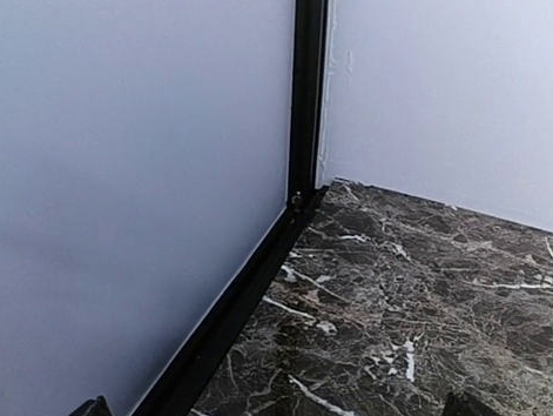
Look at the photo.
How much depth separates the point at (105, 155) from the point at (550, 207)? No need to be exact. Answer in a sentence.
The depth gap between the point at (105, 155) and the farther point at (550, 207) is 21 cm.

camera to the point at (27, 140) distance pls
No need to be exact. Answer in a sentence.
By my estimate, the point at (27, 140) is 15 cm from the camera.

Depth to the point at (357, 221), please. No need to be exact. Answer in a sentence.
The point at (357, 221) lies at roughly 44 cm from the camera.

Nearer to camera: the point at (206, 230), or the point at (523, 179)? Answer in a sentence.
Between the point at (206, 230) and the point at (523, 179), the one more in the foreground is the point at (206, 230).

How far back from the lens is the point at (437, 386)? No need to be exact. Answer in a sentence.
From the viewpoint of this photo, the point at (437, 386) is 26 cm away.

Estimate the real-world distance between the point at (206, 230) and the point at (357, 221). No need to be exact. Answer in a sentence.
The estimated distance from the point at (357, 221) to the point at (206, 230) is 18 cm.

